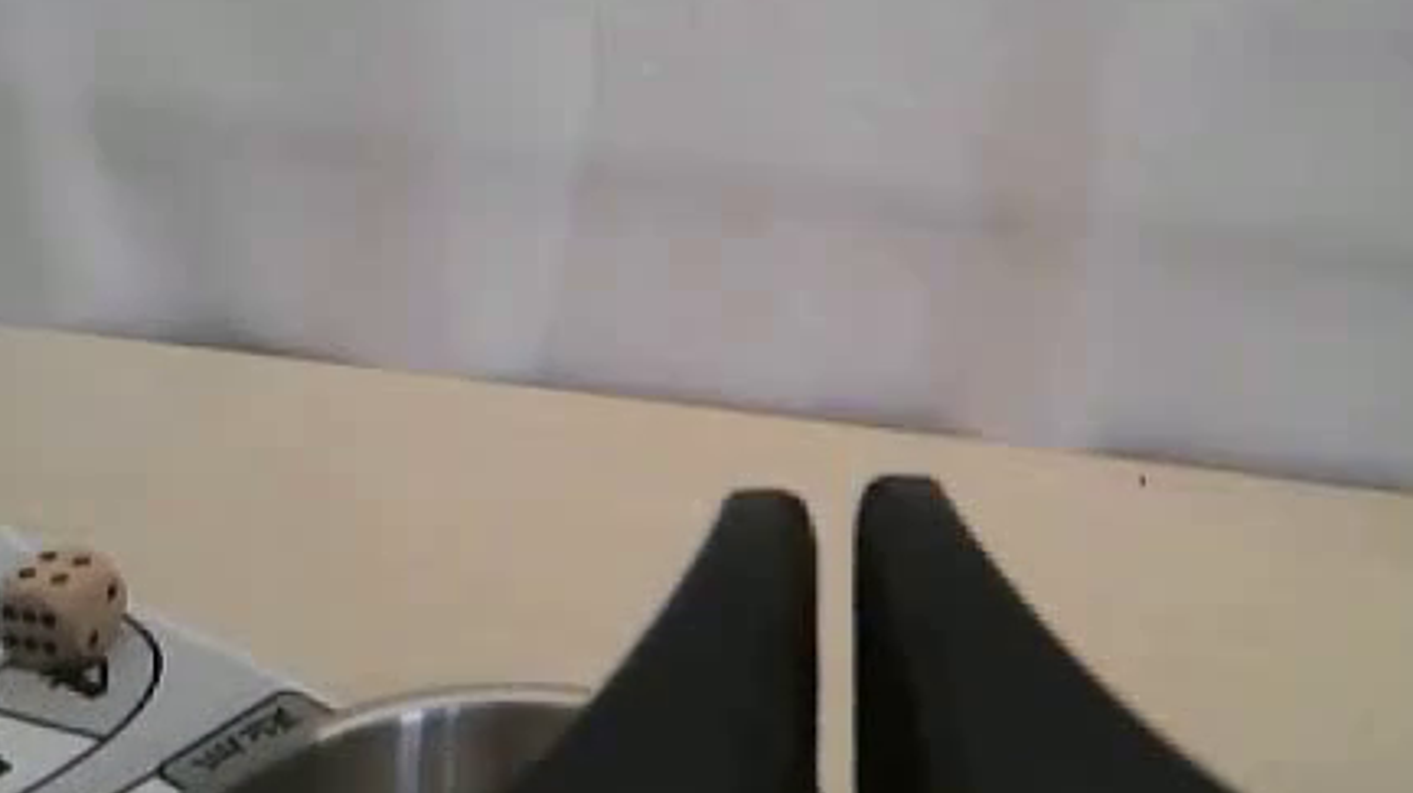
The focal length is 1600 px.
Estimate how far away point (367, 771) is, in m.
0.430
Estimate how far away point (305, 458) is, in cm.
65.8
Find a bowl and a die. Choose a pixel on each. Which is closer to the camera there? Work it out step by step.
Bowl: at (376, 781), depth ≈ 43.3 cm
Die: at (66, 598), depth ≈ 50.1 cm
Depths: 43.3 < 50.1
Answer: bowl
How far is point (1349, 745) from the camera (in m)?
0.541
